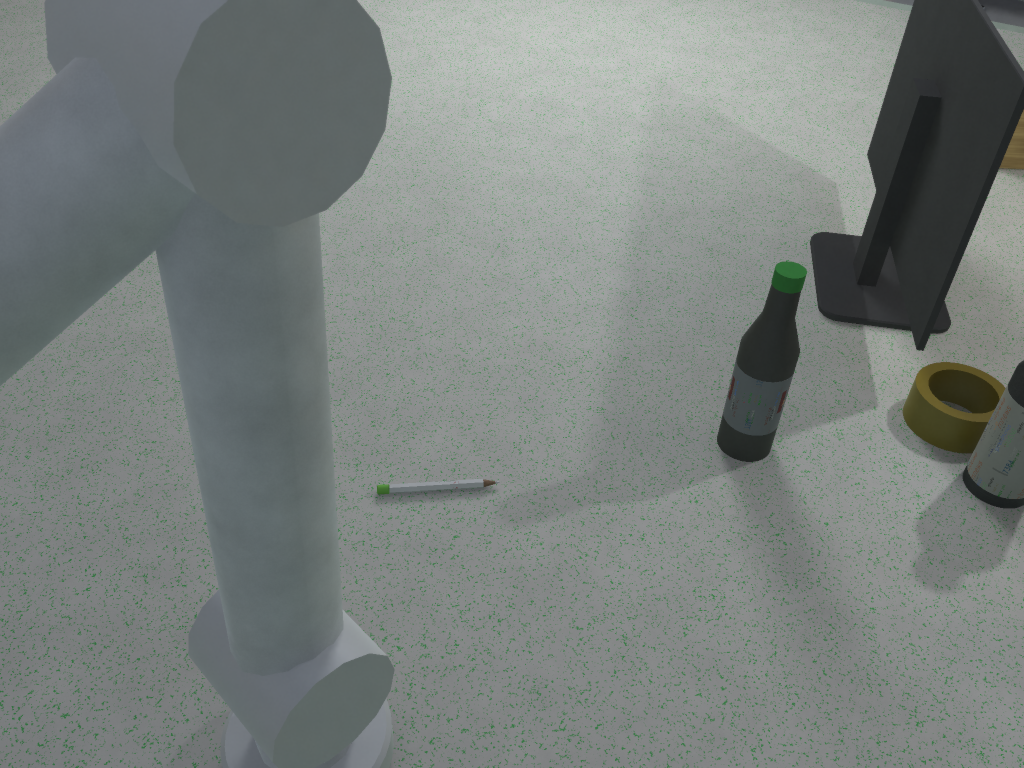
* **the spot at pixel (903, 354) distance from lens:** 115.0 centimetres
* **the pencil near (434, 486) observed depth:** 94.2 centimetres
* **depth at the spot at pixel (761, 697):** 77.8 centimetres
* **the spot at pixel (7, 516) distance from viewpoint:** 90.5 centimetres
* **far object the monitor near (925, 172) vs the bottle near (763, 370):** the monitor
